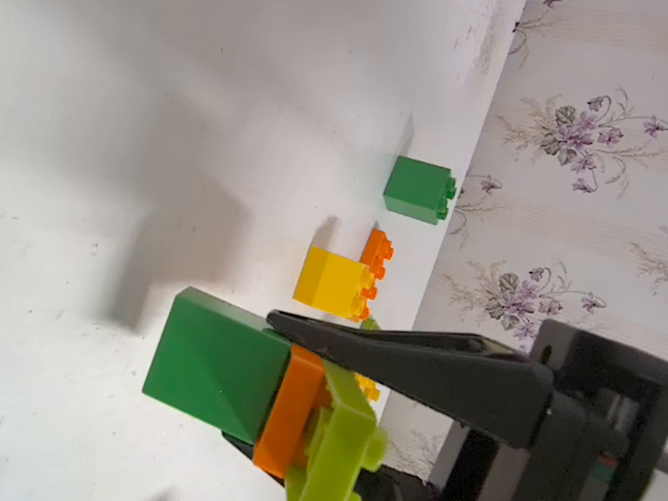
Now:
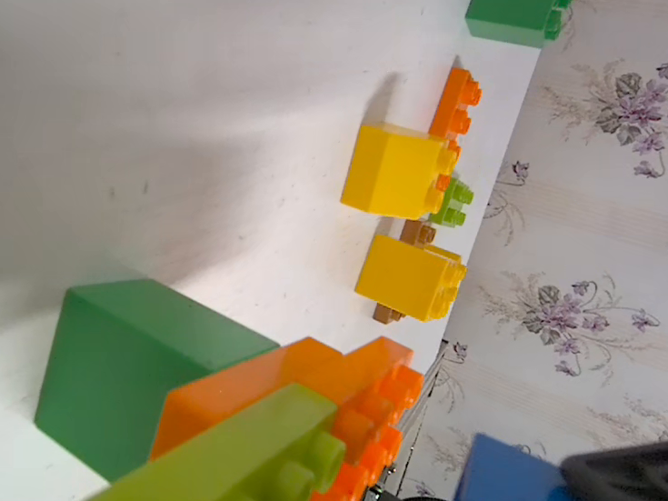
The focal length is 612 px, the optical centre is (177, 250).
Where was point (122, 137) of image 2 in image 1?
[190, 192]
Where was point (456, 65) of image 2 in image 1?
[376, 227]
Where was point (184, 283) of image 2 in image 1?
hidden
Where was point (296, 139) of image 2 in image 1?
[272, 235]
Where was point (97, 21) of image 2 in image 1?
[194, 125]
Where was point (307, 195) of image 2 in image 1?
[272, 281]
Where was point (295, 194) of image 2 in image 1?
[266, 275]
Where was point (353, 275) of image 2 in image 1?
hidden
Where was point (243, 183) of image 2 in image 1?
[239, 250]
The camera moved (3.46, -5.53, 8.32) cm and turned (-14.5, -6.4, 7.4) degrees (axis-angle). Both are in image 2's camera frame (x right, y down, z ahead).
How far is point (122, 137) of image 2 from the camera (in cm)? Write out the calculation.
In image 1: (190, 192)
Lens distortion: small, but non-square pixels can throw off triangulation
Depth ≈ 12.7 cm
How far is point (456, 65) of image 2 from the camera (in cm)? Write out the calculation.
In image 1: (376, 227)
Lens distortion: small, but non-square pixels can throw off triangulation
Depth ≈ 34.6 cm
